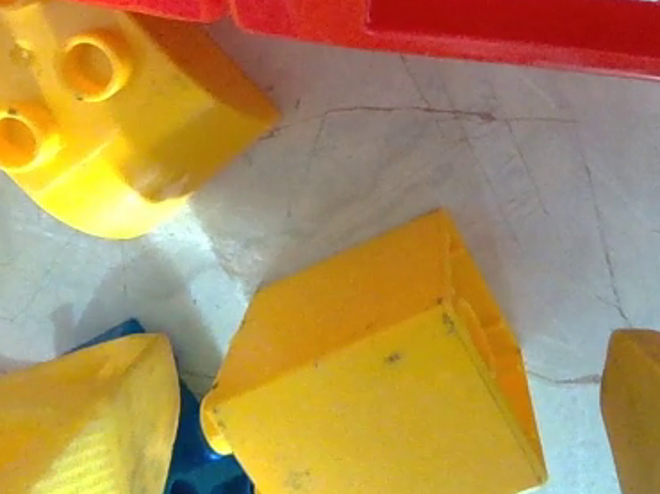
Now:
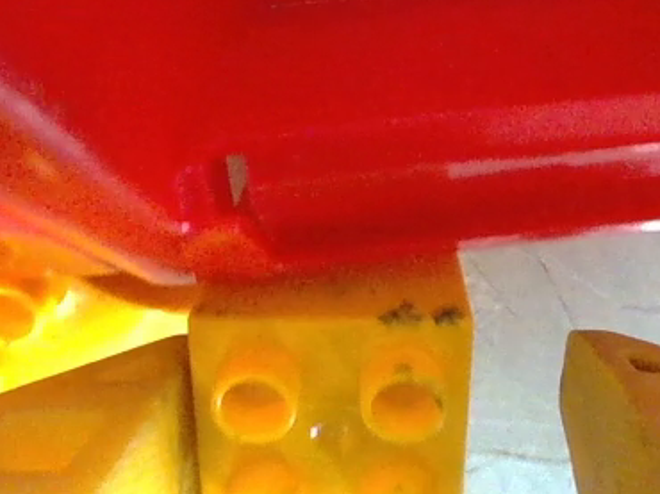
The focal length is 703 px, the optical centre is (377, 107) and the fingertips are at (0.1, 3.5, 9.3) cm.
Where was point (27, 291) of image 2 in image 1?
[111, 47]
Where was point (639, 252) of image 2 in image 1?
out of view
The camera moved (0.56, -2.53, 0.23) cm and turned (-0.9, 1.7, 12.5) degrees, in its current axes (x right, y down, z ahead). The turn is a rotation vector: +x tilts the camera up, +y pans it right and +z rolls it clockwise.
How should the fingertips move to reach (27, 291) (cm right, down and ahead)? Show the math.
Same point in image 1: (111, 47)
Lens distortion: small
Without the rotation = (111, 47) rotated by (0.9, -1.7, -12.5) degrees = (79, 97)
Shift in y = 97 - 291 = -194 px
Pixels from centre = 97 - 107 = -10 px
Depth = (focal length × move down - pixels from centre × move ahead) / shift = (703 × (-2.53) - (-10) × 0.23) / (-194) = (-1778.59 - (-2.3)) / (-194) = -1776.29 / (-194) = 9.2 cm
Right of the camera = (x - centre x) × depth / focal length = (27 - 377) × 9.2 / 703 = -4.6 cm
Down from the camera = (y - centre y) × depth / focal length = (291 - 107) × 9.2 / 703 = 2.4 cm
Offset = (right, down, depth) - fingertips = (-4.6, 2.4, 9.2) - (0.1, 3.5, 9.3) = (-4.7, -1.1, -0.1) cm
Is that point where the fingertips would close? maybe
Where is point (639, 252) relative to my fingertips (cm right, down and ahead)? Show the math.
Same point in image 1: out of view, so can't triangulate
Depth ≈ 11.6 cm
Right of the camera = (x - centre x) × depth / focal length = (639 - 377) × 11.6 / 703 = 4.3 cm
Down from the camera = (y - centre y) × depth / focal length = (252 - 107) × 11.6 / 703 = 2.4 cm
Offset = (right, down, depth) - fingertips = (4.3, 2.4, 11.6) - (0.1, 3.5, 9.3) = (4.2, -1.1, 2.3) cm
Is that point where the fingertips would close? no
